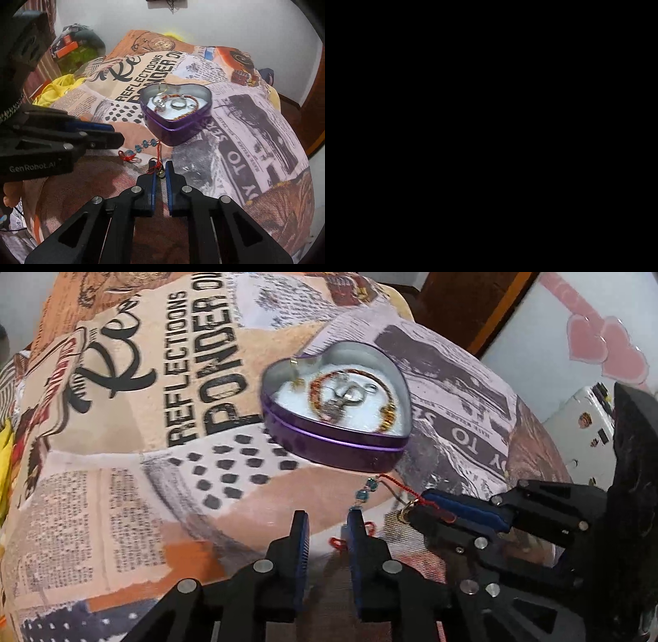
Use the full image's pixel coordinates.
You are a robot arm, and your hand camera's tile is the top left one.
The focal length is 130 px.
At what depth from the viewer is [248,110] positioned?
0.560ft

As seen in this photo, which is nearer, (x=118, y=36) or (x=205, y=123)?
(x=205, y=123)

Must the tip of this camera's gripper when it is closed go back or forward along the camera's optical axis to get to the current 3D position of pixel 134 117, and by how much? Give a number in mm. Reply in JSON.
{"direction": "forward", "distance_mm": 55}

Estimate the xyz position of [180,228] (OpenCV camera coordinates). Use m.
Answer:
(0.019, 0.080, 0.085)

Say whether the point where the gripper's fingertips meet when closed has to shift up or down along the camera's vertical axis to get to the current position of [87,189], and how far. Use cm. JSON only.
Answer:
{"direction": "down", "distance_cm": 2.2}

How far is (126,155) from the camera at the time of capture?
0.467ft

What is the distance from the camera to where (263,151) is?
0.115 m

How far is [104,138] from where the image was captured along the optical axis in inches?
4.28

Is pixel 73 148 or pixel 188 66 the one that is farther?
pixel 188 66

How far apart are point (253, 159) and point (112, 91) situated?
27.1cm

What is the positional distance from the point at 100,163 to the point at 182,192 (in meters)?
0.100

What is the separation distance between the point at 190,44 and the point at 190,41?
652mm

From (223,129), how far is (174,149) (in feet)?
0.239

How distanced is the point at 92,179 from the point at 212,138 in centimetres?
14.5

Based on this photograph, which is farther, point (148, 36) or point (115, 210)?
point (148, 36)

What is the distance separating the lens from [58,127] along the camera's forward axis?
0.106 meters

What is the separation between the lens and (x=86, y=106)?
0.609ft

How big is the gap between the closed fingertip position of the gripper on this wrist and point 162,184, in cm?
1.8

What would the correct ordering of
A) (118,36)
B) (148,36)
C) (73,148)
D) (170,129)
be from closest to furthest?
(73,148), (170,129), (148,36), (118,36)

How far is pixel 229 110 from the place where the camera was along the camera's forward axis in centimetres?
17.6

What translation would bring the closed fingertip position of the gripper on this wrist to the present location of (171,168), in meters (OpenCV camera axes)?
(0.010, -0.007, -0.025)

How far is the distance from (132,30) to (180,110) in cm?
71.7

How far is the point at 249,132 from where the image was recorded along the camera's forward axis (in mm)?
139

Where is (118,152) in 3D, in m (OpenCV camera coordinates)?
(-0.048, 0.022, 0.144)

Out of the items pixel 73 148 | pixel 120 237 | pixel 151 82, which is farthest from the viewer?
pixel 151 82

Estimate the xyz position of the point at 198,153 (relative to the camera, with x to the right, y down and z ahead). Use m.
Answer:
(0.043, 0.020, 0.129)

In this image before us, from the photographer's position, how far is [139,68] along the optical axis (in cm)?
29.3
